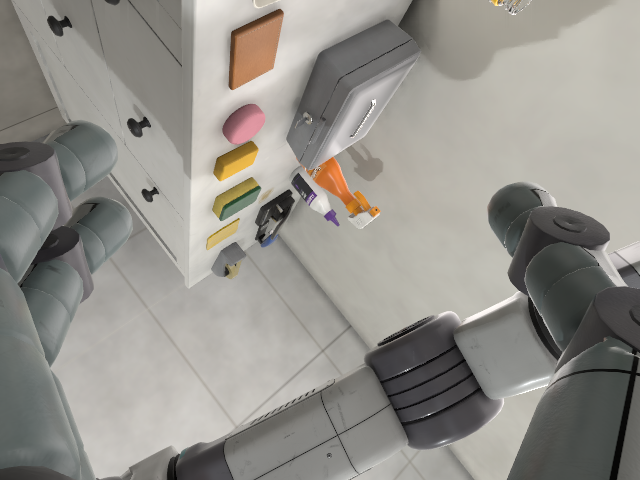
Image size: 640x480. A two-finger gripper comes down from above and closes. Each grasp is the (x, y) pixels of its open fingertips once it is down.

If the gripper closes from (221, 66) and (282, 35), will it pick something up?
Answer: Yes

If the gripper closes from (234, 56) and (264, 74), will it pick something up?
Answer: No

